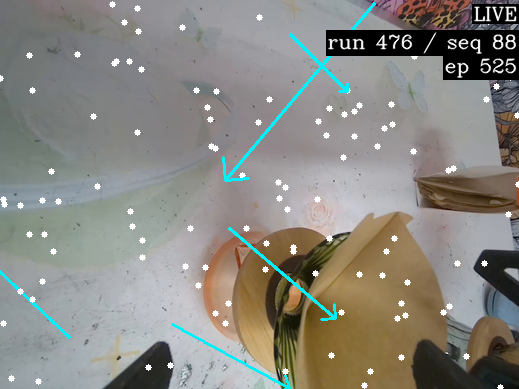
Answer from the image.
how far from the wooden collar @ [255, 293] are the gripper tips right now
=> 8.2cm
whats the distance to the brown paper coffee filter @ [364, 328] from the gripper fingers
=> 7.3cm
